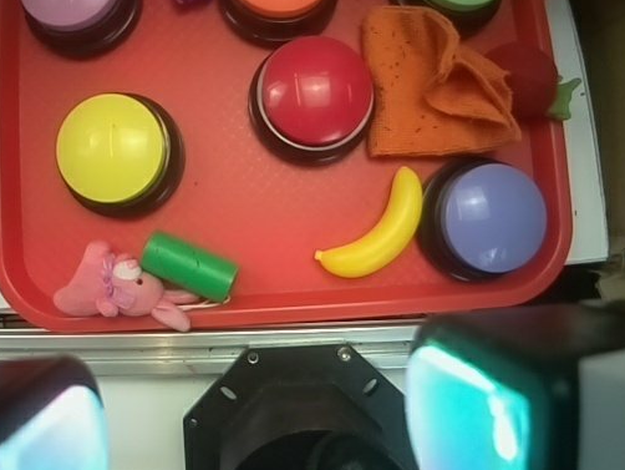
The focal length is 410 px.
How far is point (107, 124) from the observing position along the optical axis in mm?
235

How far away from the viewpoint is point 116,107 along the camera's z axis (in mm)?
236

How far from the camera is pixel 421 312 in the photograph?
0.28 meters

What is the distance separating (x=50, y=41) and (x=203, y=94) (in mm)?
113

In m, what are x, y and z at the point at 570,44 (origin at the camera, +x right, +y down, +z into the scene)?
(0.204, -0.149, 0.326)

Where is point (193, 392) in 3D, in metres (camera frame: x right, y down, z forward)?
(-0.079, 0.106, 0.269)

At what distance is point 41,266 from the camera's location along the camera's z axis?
10.17 inches

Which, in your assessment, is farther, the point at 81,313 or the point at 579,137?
the point at 579,137

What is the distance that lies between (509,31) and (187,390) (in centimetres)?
35.0

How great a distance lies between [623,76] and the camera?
304 mm

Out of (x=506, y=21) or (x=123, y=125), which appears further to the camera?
(x=506, y=21)

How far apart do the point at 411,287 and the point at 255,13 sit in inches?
8.27

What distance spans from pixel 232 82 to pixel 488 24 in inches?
7.69

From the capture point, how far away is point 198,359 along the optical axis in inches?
10.55

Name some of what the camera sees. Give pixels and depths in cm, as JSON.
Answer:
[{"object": "small dark green cylinder", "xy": [189, 263], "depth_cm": 24.8}, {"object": "pink plush toy", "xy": [110, 286], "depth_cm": 24.5}, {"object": "red tray", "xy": [259, 222], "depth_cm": 28.0}]

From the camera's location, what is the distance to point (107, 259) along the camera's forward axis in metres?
0.25

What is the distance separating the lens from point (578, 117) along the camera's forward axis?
320 millimetres
